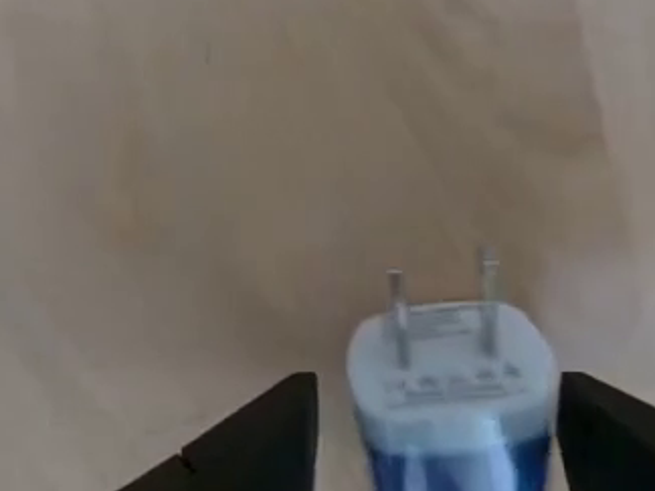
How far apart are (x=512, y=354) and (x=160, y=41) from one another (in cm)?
6.5

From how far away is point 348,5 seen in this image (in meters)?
0.092

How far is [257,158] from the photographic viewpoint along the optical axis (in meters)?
0.100

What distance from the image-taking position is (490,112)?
97 mm

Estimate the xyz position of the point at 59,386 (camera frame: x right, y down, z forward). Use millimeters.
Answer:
(-46, 25, 115)

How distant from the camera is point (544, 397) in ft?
0.271

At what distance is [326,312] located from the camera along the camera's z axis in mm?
109

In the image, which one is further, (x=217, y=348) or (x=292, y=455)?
(x=217, y=348)

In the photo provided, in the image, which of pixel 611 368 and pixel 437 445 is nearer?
pixel 437 445

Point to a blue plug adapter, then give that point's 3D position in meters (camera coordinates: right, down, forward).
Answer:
[453,449], at (0.016, 0.026, 0.081)

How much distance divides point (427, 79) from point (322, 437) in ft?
0.214

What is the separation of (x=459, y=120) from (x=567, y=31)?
0.75 inches

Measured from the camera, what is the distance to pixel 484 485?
8.3 cm

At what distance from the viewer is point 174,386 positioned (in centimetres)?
11.5

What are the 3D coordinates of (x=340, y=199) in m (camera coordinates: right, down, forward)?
(0.002, -0.007, 0.102)

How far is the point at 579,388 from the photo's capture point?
0.311ft

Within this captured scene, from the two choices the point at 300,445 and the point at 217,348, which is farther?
the point at 217,348

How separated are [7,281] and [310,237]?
4.9 cm
